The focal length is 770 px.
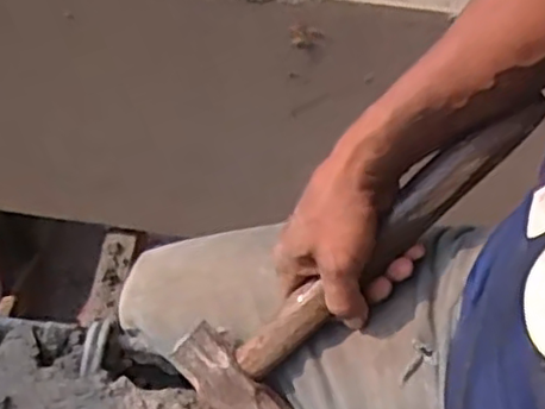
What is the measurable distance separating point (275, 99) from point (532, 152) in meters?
0.403

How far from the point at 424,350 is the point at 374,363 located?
3.8cm

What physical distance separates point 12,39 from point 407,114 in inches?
22.99

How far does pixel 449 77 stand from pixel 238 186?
53.8cm

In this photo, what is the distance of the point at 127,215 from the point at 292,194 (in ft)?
0.847

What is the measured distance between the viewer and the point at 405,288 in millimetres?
536

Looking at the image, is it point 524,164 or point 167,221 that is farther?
point 167,221

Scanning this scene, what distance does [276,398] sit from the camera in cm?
55.2

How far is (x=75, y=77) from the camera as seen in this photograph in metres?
0.935

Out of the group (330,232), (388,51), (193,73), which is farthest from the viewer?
(193,73)

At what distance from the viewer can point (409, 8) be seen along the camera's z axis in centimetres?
79.0

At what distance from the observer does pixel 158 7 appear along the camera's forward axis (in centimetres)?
83.9

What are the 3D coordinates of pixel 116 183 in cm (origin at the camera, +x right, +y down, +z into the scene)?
(-21.2, -2.8, 104.4)

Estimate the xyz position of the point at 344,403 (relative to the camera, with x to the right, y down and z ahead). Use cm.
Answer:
(5.0, 13.8, 53.4)

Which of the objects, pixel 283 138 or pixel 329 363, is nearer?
pixel 329 363

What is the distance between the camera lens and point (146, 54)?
35.46 inches

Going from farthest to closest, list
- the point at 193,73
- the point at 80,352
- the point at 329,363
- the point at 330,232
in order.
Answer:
the point at 193,73, the point at 80,352, the point at 329,363, the point at 330,232

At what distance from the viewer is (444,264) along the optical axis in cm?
53.9

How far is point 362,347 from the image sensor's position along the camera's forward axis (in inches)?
21.33

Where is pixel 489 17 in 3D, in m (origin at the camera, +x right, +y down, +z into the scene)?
(0.131, -0.113, 0.468)

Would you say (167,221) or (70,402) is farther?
(167,221)

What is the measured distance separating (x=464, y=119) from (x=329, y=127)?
400 millimetres

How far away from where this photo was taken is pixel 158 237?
1.108 metres
